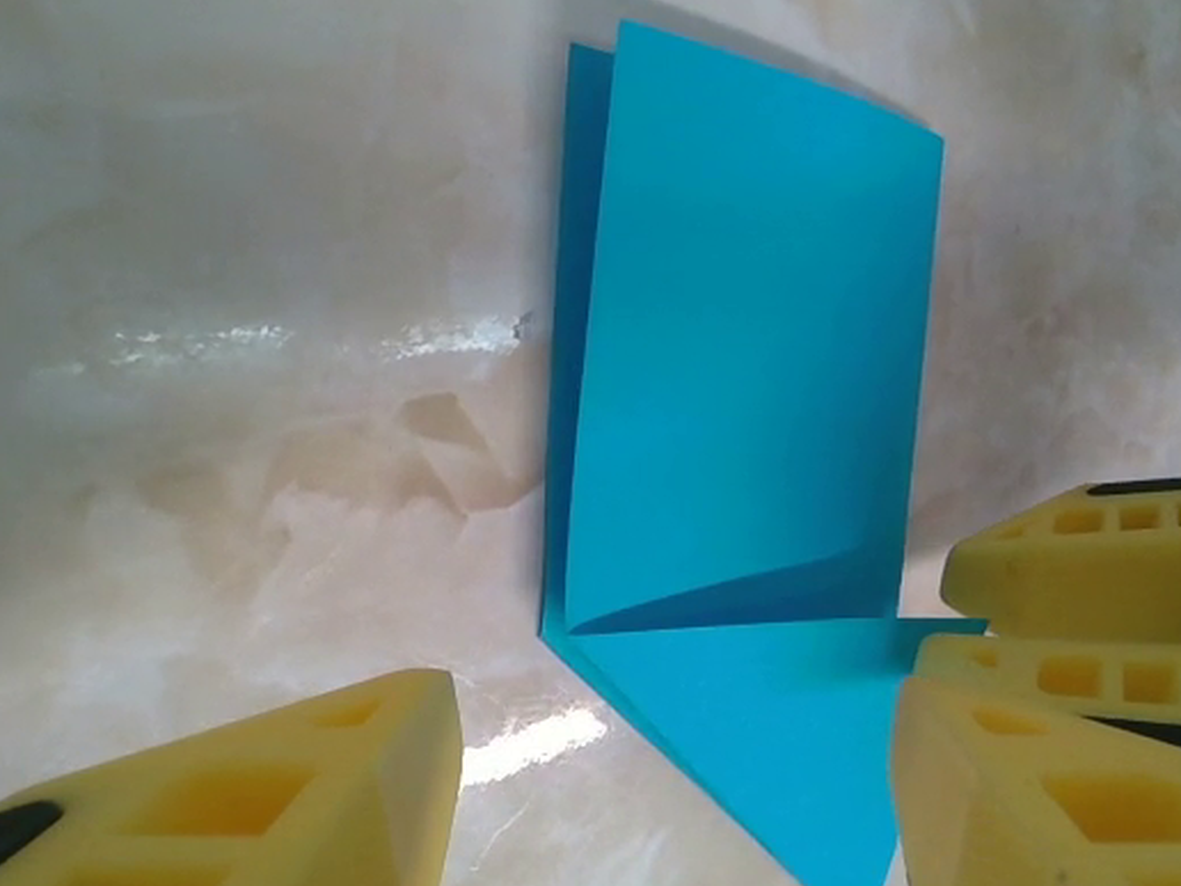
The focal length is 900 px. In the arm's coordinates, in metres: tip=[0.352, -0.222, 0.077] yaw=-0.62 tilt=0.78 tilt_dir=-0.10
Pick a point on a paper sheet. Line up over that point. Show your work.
Paper sheet: at (744, 358)
Spot straight below the gripper: (418, 577)
Error right in the image ≈ 0.066 m
Error up in the image ≈ 0.032 m
Image right, in the arm's axes = (cos(yaw), sin(yaw)) = (cos(-0.62), sin(-0.62)) = (0.814, -0.581)
Image up, in the arm's axes = (-sin(yaw), cos(yaw)) = (0.581, 0.814)
Move = error right × image right + error up × image up = 0.066 × (0.814, -0.581) + 0.032 × (0.581, 0.814) = (0.072, -0.012) m
Target = tip + move = (0.352, -0.222) + (0.072, -0.012) = (0.424, -0.234) m
Length of the move = √(0.072² + (-0.012)²) = 0.073 m
Lined up to begin with (within 0.02 m)? 0.073 ≥ 0.02, so no
